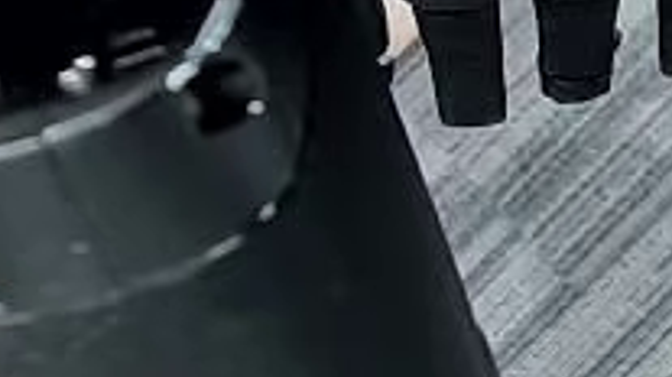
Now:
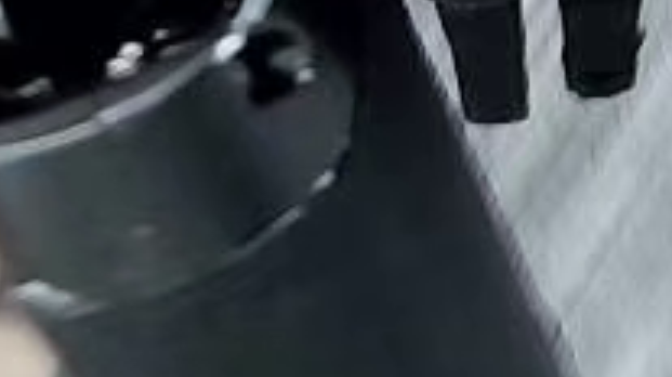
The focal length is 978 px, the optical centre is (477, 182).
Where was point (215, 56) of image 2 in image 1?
moved
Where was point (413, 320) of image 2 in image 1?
on the gripper
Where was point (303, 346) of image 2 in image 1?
on the gripper
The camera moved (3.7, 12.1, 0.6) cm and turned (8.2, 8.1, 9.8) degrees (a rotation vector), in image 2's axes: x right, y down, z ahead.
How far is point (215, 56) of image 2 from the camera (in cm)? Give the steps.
Match in image 1: it moved, so can't triangulate
Depth by eye ≈ 7.6 cm
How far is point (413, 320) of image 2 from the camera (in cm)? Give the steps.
Match in image 1: it moves with the camera, so can't triangulate
Depth by eye ≈ 9.4 cm
